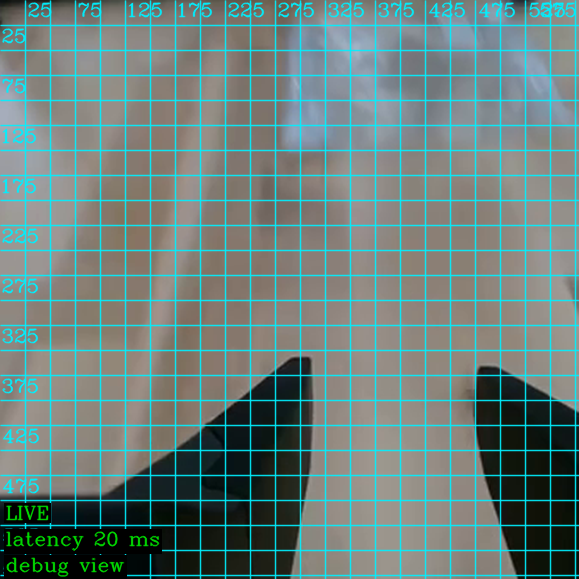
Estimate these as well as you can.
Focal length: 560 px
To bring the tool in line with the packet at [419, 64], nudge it right.
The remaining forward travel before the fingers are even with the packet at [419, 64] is 0.287 m.
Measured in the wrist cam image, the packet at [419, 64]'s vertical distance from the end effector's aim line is 0.067 m up.
